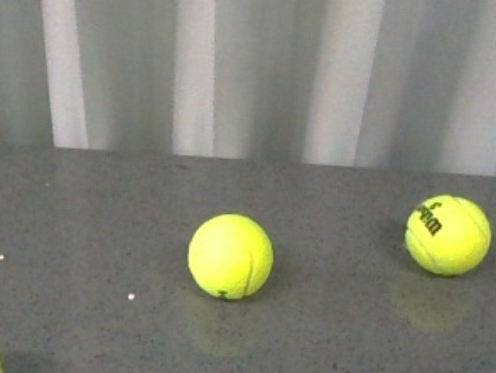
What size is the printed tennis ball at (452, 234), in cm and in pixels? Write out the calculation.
Actual span ≈ 6.8 cm
Edge pixels: (405, 234), (490, 234)
Apparent span = 490 - 405 = 85 px
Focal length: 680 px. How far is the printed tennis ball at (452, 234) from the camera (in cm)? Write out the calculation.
Depth = focal length · actual span / apparent span = 680 · 6.8 / 85 = 54.4 cm
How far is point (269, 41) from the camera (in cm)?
69.6
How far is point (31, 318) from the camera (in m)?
0.516
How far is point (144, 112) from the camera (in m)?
0.759
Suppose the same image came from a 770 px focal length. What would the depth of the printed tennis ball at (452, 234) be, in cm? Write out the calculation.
Depth = focal length · actual span / apparent span = 770 · 6.8 / 85 = 61.6 cm
